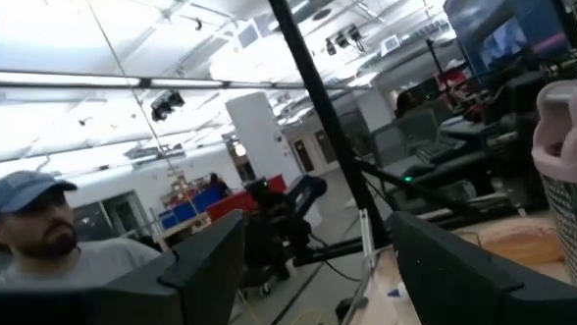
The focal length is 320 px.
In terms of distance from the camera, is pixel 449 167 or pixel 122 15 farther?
pixel 122 15

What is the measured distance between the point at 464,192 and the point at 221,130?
157.53 inches

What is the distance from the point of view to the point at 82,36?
2.941 meters

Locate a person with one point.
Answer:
(34,236)

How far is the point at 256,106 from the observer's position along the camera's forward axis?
3.751m

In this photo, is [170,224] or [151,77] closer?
[170,224]

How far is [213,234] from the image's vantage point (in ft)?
0.275

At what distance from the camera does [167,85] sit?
407.1cm

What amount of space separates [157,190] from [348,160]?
4185mm

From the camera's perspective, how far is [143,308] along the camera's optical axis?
4.6 centimetres

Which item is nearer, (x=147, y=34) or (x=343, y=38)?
(x=147, y=34)

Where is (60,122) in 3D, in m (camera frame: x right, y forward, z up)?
(-2.794, 3.880, 0.492)

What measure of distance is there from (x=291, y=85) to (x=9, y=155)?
3.720 metres

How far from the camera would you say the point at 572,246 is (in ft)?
0.943

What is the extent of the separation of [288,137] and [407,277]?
410.5 cm

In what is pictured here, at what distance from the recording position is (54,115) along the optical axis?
12.578 ft

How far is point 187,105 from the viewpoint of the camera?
14.986 ft

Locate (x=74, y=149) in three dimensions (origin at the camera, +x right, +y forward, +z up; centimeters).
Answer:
(-288.9, 426.6, 17.1)
